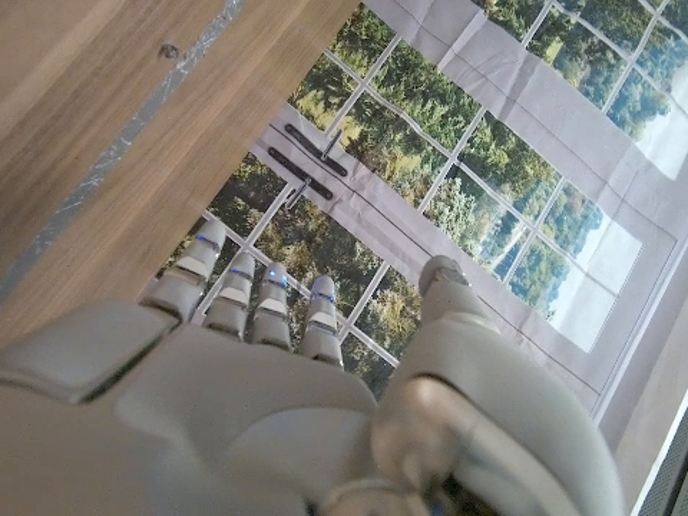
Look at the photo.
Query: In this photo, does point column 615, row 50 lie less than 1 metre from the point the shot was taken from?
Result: yes
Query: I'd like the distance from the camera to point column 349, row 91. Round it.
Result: roughly 0.56 metres
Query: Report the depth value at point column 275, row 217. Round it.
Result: roughly 0.51 metres
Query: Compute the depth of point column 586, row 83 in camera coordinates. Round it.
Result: roughly 0.67 metres
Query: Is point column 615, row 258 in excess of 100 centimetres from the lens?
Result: no
